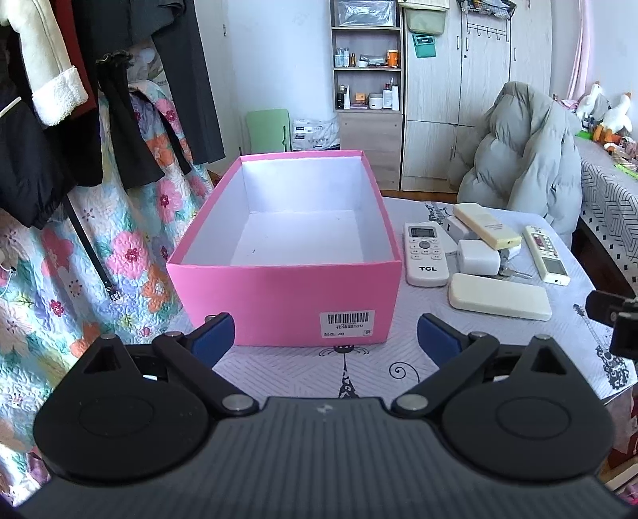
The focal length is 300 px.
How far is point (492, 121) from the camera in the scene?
977 mm

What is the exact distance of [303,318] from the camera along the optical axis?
26.4 centimetres

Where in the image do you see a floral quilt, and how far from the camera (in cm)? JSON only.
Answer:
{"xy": [80, 248], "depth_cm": 61.9}

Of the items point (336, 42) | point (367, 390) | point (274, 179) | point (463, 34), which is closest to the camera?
point (367, 390)

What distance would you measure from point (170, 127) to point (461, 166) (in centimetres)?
132.7

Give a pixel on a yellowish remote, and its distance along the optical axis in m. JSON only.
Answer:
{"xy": [487, 224], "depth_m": 0.384}

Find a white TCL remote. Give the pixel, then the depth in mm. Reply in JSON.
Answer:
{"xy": [424, 254], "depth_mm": 382}

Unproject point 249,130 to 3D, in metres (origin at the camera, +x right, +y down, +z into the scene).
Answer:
(-0.629, -1.008, 2.376)

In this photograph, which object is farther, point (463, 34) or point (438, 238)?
point (463, 34)

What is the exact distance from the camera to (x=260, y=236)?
460 millimetres

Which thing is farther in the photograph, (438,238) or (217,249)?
(438,238)

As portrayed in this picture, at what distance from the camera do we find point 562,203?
0.71m

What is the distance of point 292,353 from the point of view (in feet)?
0.93

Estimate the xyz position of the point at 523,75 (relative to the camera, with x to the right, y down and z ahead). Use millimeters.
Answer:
(1415, -1206, 1458)

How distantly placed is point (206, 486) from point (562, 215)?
1.08 meters

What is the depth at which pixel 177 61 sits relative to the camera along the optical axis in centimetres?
77.0

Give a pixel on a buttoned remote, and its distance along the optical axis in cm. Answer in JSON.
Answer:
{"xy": [545, 254], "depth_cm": 36.7}

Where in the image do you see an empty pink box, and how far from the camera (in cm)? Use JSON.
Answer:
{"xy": [278, 295], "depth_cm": 24.5}

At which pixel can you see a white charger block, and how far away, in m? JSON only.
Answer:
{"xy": [477, 256], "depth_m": 0.354}

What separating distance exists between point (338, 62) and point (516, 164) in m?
1.45

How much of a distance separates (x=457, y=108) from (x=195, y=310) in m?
2.06

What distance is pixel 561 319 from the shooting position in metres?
0.28

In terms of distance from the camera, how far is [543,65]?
53.70 inches
